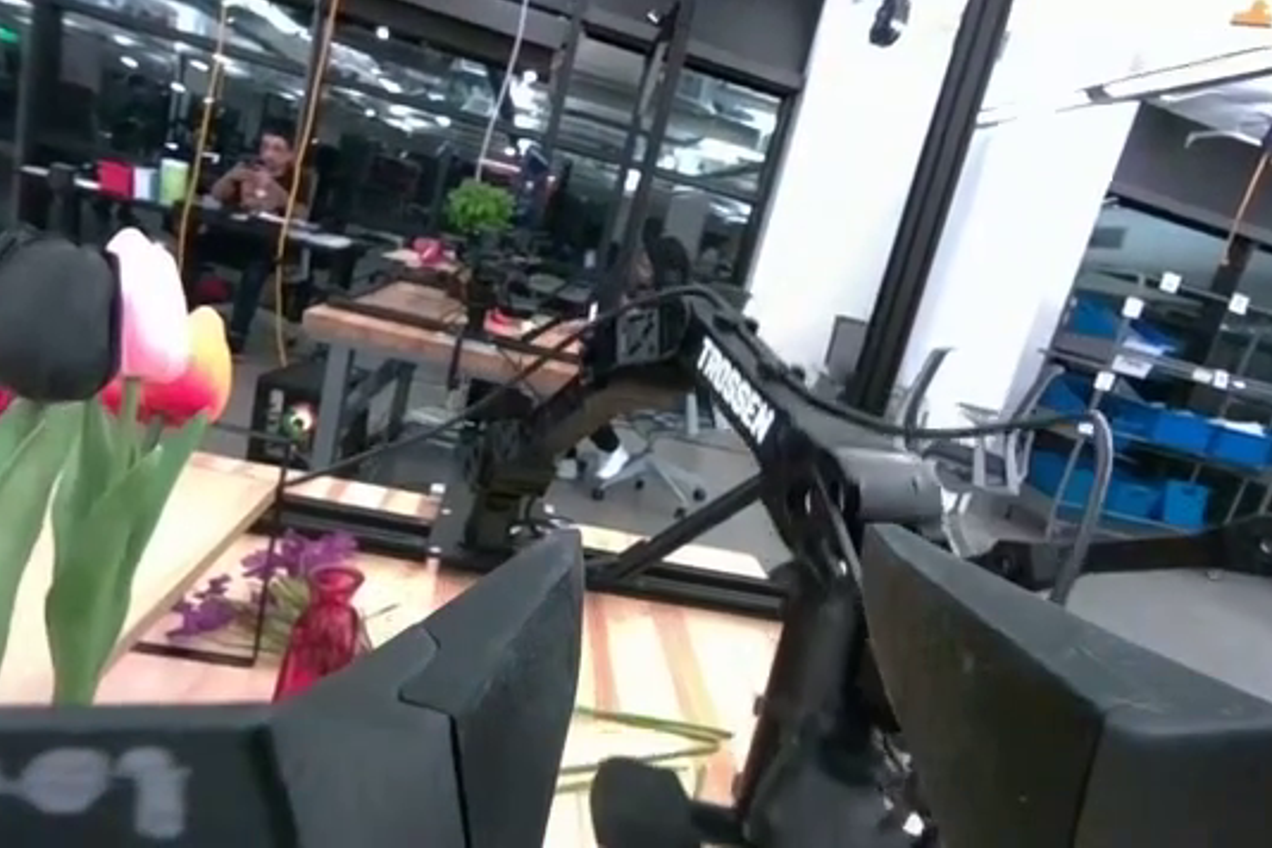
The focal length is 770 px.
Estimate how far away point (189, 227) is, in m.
3.775
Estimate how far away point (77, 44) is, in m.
3.942
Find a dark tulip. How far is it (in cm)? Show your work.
Pixel: (44, 320)
Endpoints: (24, 397), (75, 243)
Span in the image = sqrt((75 - 24)^2 + (397 - 243)^2) = 162 px
Real span ≈ 4.4 cm
Distance = focal length * real span / span in the image = 770 * 4.4 / 162 = 20.9 cm
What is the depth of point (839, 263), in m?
4.870
